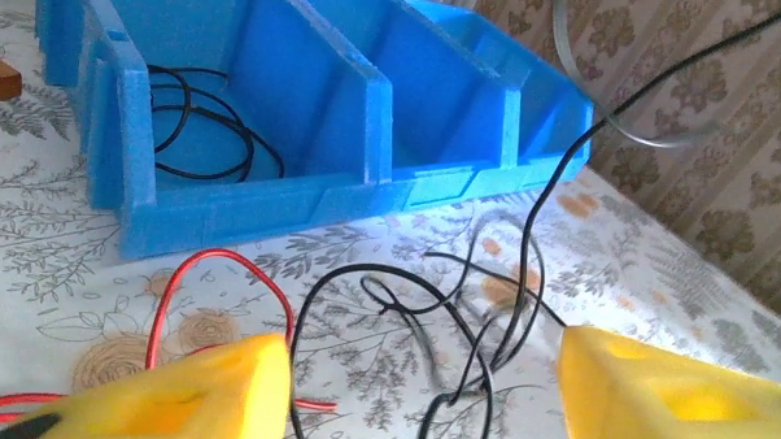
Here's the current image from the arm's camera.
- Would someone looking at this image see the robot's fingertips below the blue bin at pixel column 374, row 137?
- yes
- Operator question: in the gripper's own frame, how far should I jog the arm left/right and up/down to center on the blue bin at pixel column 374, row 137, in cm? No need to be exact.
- left 3 centimetres / down 5 centimetres
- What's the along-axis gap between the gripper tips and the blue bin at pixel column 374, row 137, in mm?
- 238 millimetres
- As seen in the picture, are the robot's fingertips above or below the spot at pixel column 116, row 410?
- above
